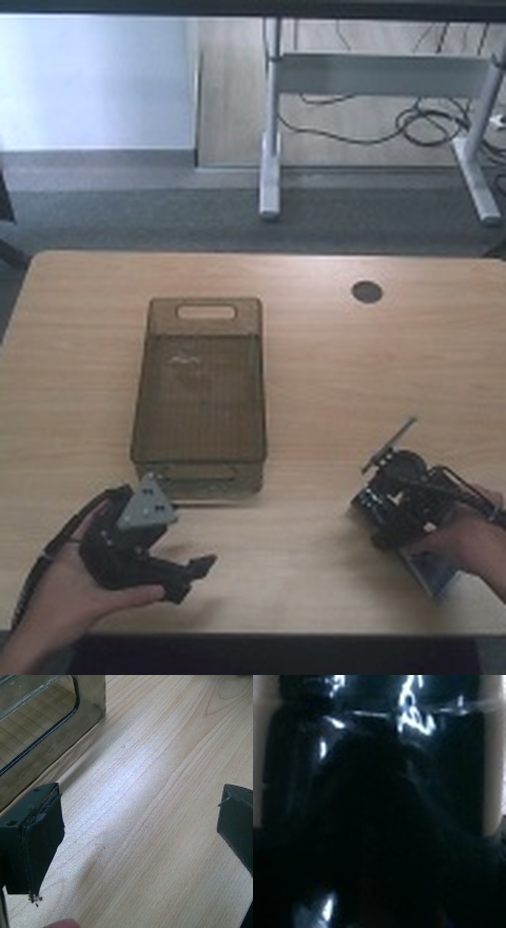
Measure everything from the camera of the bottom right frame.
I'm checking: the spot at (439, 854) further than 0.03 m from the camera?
Yep
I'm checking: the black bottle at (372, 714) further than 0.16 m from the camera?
Nope
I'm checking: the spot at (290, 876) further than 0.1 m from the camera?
Nope
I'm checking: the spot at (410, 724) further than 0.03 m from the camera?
Yep
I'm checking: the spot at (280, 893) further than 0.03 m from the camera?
Yep
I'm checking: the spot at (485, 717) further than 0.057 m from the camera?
Yep
